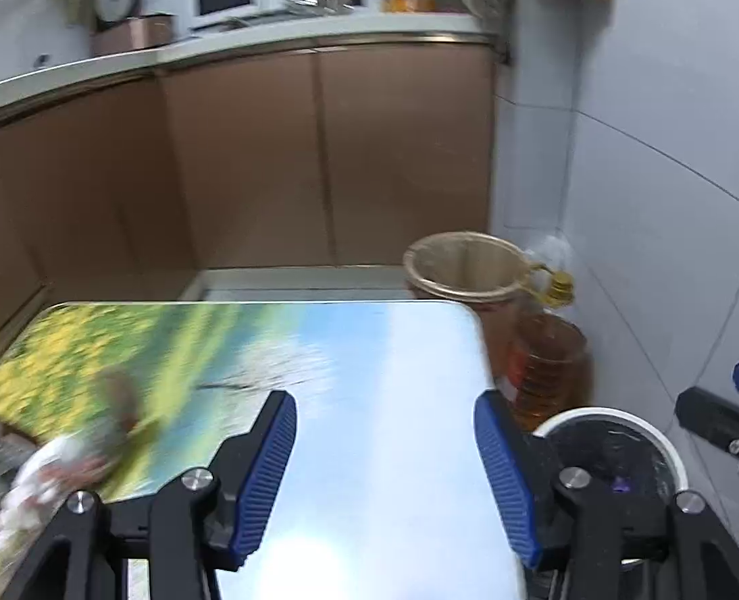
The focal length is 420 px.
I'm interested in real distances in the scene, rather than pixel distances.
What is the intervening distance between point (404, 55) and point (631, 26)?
0.56 meters

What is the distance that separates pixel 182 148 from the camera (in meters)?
1.04

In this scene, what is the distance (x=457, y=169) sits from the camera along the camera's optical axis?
1.04m

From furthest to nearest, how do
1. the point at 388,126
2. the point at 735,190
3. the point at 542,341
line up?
the point at 388,126, the point at 542,341, the point at 735,190

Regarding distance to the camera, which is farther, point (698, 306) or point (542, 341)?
point (542, 341)

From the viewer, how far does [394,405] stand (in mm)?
321

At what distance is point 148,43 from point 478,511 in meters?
1.58

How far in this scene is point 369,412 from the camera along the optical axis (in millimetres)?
316

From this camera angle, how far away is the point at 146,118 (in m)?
0.90

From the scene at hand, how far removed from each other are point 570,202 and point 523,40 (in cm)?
38.3

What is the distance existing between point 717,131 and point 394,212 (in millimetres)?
867

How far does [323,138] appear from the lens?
3.344ft

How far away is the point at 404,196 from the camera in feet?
3.61

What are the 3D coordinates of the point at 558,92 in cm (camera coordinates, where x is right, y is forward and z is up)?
(40.5, 74.5, 44.6)

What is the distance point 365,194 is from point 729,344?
0.94 m

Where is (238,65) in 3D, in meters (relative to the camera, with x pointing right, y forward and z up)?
(-0.347, 0.914, 0.603)

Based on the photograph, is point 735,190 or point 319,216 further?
point 319,216

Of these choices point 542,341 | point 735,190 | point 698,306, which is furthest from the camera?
point 542,341

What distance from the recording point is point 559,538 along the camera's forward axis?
63 mm

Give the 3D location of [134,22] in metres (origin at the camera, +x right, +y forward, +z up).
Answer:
(-0.827, 1.019, 0.945)

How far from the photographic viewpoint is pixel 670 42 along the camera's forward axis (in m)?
0.38

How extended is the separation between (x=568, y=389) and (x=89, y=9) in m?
1.94
